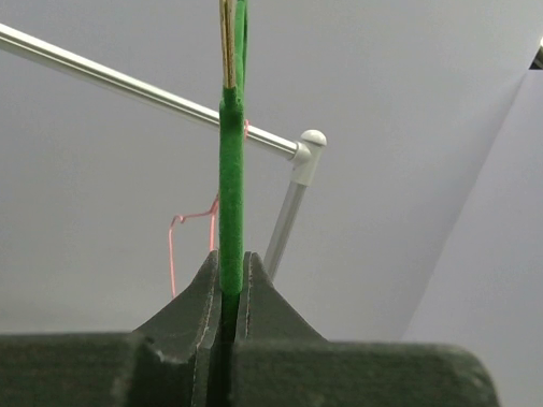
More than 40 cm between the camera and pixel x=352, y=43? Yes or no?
yes
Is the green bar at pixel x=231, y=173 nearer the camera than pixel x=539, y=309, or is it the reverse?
green bar at pixel x=231, y=173
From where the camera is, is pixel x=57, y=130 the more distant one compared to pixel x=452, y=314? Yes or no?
no
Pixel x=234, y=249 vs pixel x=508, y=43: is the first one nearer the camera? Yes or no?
yes
